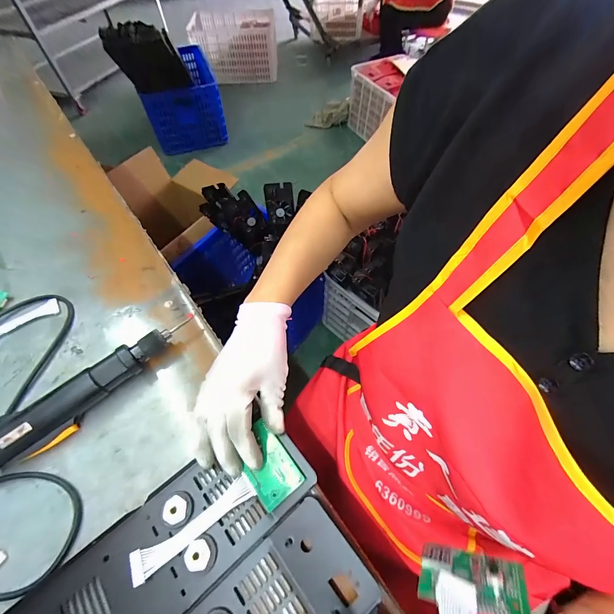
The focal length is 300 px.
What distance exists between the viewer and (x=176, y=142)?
1.906 m

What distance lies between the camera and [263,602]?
0.255 metres

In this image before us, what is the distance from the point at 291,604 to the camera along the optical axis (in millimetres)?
256

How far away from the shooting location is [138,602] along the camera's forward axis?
25.5 cm

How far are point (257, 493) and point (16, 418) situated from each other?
10.57 inches

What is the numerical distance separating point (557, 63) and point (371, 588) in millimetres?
381

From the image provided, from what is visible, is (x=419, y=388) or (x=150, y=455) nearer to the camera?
(x=419, y=388)

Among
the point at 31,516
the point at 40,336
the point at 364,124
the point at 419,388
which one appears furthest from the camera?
the point at 364,124

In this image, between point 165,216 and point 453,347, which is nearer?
point 453,347

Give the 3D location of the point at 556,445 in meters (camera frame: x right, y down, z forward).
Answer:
(0.144, 0.080, 0.173)

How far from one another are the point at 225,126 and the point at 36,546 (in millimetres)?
2297

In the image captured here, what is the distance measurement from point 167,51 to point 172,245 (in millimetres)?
1525

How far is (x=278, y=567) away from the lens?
268mm

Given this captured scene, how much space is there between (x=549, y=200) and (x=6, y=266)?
67.7cm

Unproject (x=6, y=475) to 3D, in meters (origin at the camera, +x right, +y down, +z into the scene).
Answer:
(-0.319, 0.179, 0.317)

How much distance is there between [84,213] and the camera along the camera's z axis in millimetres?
554

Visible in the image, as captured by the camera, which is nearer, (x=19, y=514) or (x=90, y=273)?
(x=19, y=514)

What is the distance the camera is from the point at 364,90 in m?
1.861

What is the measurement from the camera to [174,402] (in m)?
0.358

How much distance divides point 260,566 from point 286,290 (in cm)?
27.3

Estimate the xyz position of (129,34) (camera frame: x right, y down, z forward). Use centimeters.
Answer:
(-103.8, -159.2, 179.6)

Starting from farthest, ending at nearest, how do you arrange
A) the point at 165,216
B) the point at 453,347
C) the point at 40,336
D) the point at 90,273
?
the point at 165,216 → the point at 90,273 → the point at 40,336 → the point at 453,347

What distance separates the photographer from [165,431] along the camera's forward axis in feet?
1.120
